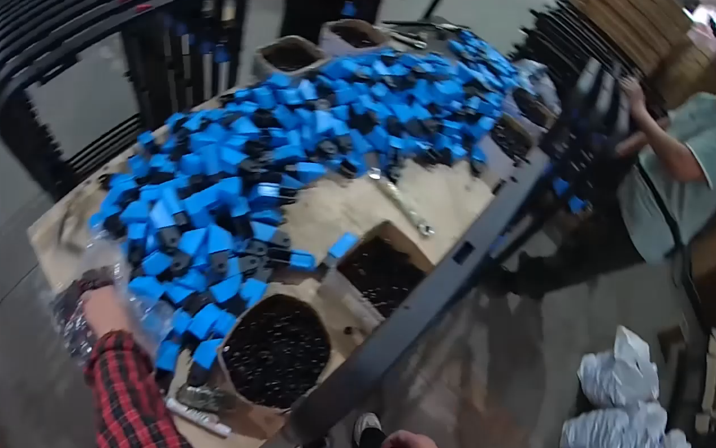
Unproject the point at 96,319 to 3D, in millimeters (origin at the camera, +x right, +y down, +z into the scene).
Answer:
(-393, 133, 403)

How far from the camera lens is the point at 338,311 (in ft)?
1.837

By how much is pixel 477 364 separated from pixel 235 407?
1.206 m

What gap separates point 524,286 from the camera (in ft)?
5.029

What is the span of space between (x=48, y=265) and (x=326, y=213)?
0.539 metres

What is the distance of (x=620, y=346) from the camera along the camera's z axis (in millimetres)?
1312

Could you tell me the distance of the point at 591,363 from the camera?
4.861 feet

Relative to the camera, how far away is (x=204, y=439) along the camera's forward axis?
411mm

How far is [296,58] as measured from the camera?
0.763 meters

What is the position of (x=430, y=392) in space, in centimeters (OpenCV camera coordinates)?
(31.3, 66.1, 126.4)

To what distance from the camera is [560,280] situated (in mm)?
1543

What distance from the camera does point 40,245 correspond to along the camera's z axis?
45.5 cm

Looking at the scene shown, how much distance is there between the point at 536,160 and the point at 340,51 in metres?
0.603

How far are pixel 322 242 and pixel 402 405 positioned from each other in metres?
0.918

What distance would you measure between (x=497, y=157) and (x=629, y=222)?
1.965 feet

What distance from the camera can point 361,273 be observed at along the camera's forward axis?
596mm

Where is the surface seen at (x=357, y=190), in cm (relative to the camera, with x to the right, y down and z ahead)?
(-0.1, -6.6, 68.7)
